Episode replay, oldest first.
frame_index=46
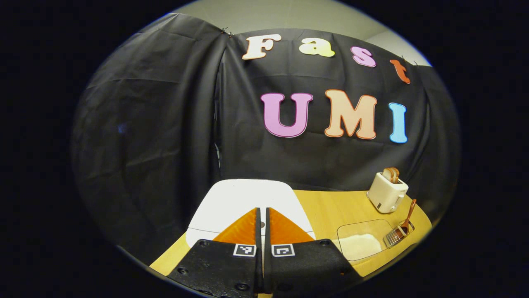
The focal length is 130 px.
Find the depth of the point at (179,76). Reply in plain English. It's 440 millimetres away.
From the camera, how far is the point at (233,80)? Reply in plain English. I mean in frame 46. Somewhere near 716 millimetres.
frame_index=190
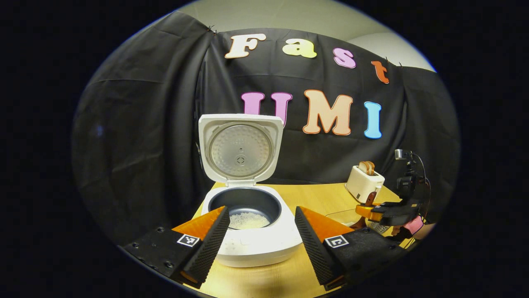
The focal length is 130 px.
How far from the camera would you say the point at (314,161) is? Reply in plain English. I'd say 768 millimetres.
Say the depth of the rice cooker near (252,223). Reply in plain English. Somewhere near 361 millimetres.
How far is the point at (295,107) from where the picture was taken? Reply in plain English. Maybe 704 millimetres.
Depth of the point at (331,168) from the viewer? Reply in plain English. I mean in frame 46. 688 millimetres, roughly.
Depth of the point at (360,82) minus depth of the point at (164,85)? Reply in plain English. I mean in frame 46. Estimated 124 millimetres.
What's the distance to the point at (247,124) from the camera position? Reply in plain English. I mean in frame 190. Close to 344 millimetres.
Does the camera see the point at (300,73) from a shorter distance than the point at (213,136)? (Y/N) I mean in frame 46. Y
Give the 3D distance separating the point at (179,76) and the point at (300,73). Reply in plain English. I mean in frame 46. About 652 millimetres apart.
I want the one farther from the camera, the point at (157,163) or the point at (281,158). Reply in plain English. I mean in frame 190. The point at (281,158), I'd say.
